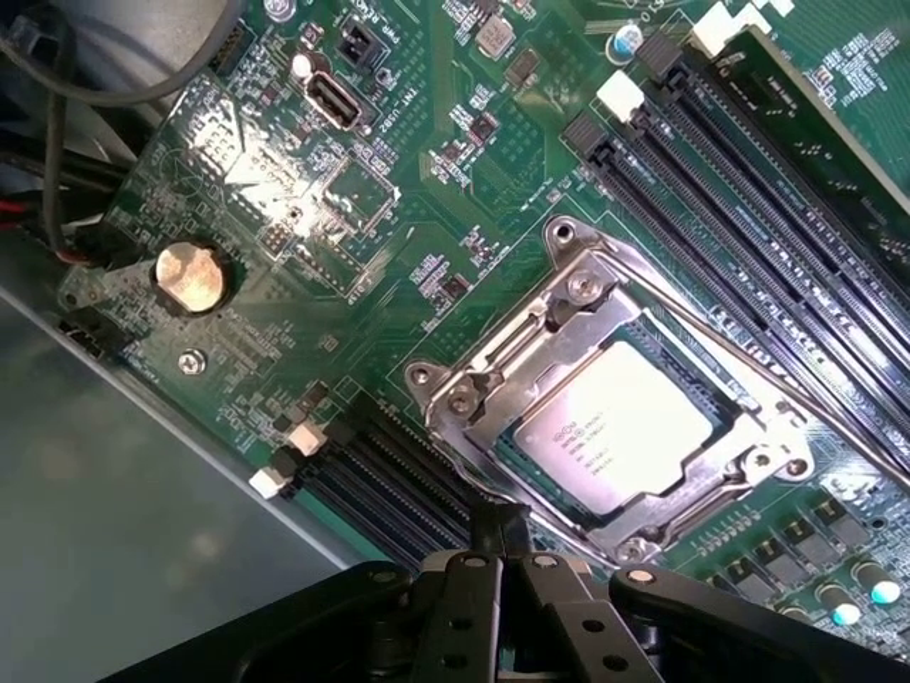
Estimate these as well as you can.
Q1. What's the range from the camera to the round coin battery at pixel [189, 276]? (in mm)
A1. 156 millimetres

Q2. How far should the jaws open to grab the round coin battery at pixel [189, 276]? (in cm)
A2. 2.0 centimetres

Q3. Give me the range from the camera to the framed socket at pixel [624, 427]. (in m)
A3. 0.153 metres

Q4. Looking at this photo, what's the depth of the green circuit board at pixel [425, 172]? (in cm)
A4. 14.4 centimetres

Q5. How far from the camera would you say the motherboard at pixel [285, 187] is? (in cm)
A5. 14.9 centimetres

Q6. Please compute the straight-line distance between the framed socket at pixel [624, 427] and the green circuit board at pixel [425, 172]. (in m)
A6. 0.086 metres

